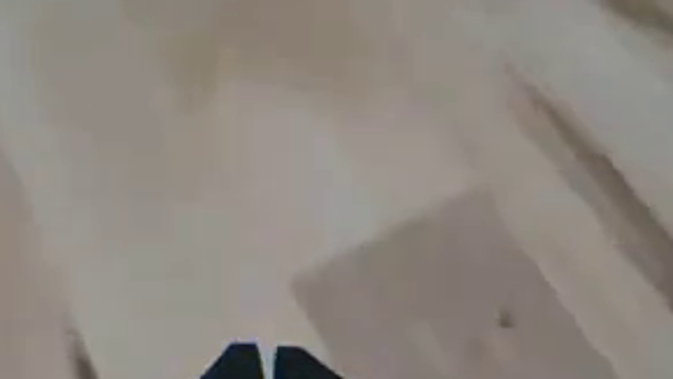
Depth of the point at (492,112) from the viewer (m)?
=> roughly 0.161 metres
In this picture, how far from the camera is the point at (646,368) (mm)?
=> roughly 134 millimetres
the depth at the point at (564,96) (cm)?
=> roughly 16.1 centimetres
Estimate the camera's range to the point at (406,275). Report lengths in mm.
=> roughly 145 millimetres
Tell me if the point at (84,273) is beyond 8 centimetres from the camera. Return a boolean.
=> true
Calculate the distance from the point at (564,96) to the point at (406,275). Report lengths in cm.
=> roughly 4.9 centimetres
